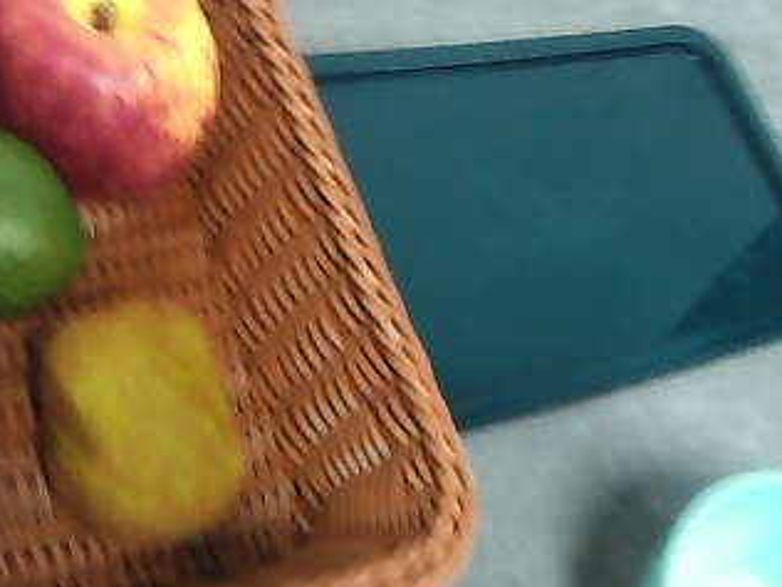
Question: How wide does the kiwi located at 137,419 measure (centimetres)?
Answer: Roughly 5.3 centimetres.

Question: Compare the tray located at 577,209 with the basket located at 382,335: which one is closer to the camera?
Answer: That's the basket.

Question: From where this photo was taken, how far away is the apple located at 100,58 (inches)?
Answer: 12.7 inches from the camera.

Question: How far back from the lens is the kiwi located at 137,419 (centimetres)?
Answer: The kiwi located at 137,419 sits about 30.9 centimetres away.

